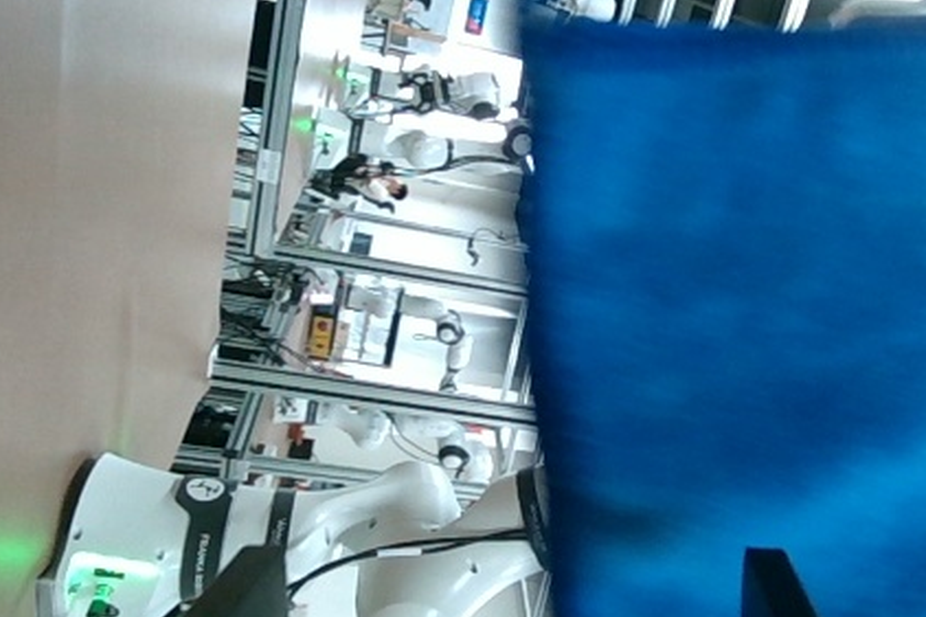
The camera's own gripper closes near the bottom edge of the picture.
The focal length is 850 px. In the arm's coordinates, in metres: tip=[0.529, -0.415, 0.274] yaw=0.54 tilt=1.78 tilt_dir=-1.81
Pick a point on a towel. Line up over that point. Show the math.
Towel: pixel (793, 361)
Spot straight below the gripper: left of the image
Error right in the image ≈ -0.007 m, after correcting for the viewing angle (in raw pixels, the point is right of the landing spot)
Error up in the image ≈ -0.074 m
Image right, in the arm's axes = (cos(yaw), sin(yaw)) = (cos(0.54), sin(0.54)) = (0.858, 0.514)
Image up, in the arm's axes = (-sin(yaw), cos(yaw)) = (-0.514, 0.858)
Move = error right × image right + error up × image up = -0.007 × (0.858, 0.514) + (-0.074) × (-0.514, 0.858) = (0.032, -0.067) m
Goal = tip + move = (0.529, -0.415) + (0.032, -0.067) = (0.561, -0.482) m
Length of the move = √(0.032² + (-0.067)²) = 0.074 m
Already lined up (within 0.02 m)? 0.074 ≥ 0.02, so no
